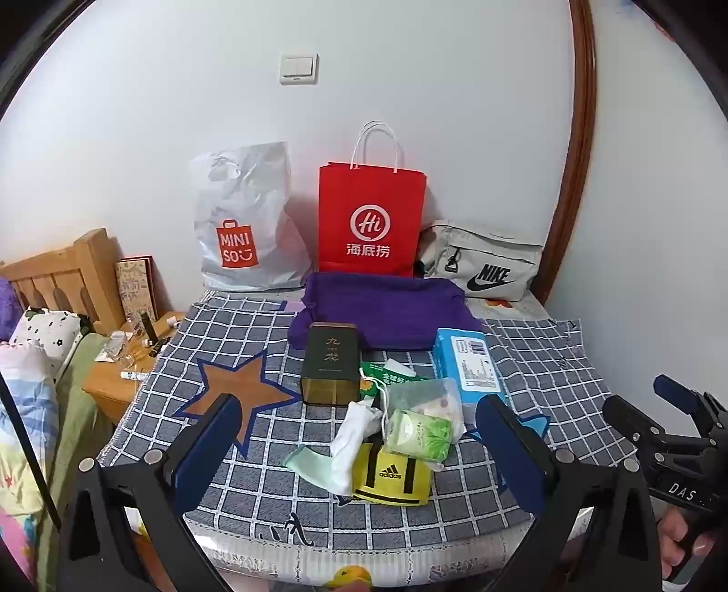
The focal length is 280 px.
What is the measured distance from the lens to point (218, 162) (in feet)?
1.361

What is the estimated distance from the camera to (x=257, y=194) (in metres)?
0.465

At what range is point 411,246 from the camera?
623mm

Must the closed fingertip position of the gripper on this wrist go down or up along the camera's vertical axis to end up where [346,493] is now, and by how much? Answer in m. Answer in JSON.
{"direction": "down", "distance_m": 0.152}

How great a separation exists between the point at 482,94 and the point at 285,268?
677mm

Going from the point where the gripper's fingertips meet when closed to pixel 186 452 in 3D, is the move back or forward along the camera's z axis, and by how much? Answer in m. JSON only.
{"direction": "back", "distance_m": 0.065}

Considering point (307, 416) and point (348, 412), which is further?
point (307, 416)

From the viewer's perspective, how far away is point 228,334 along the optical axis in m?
0.493

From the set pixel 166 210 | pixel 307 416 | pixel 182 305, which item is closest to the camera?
pixel 307 416

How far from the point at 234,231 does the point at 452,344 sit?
1.490 feet

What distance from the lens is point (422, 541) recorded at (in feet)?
0.775

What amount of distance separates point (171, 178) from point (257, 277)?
418 millimetres

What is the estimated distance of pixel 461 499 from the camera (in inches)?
11.20

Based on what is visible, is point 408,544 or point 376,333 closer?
point 408,544

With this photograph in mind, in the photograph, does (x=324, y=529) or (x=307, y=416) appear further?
(x=307, y=416)

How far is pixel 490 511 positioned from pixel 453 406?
0.157m

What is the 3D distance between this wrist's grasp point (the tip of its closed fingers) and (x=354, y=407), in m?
0.215

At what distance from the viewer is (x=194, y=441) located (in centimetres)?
7.1

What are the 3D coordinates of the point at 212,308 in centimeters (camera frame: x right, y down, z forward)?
(-31.4, -1.6, 54.0)

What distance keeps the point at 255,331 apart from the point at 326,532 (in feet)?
1.240

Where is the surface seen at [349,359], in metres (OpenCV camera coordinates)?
(-0.014, 0.060, 0.390)

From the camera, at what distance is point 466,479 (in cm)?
30.8

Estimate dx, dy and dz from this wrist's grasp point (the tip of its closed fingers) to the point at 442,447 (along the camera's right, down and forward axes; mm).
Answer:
(99, 121, 168)

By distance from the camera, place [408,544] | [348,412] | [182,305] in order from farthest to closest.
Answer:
[182,305], [348,412], [408,544]

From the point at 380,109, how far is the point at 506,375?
2.126 ft

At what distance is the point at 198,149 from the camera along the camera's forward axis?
21.30 inches

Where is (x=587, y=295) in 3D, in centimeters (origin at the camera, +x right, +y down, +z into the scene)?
(66.8, -6.3, 61.7)
